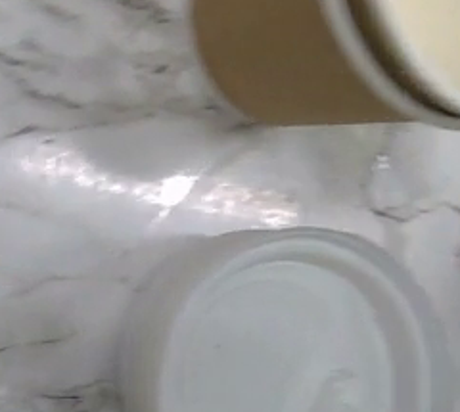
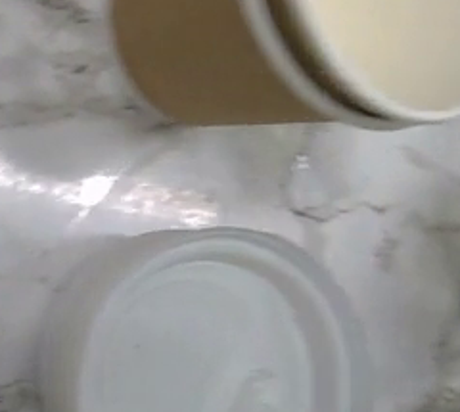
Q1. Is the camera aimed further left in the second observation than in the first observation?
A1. No

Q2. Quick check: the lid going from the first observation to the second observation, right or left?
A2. Left

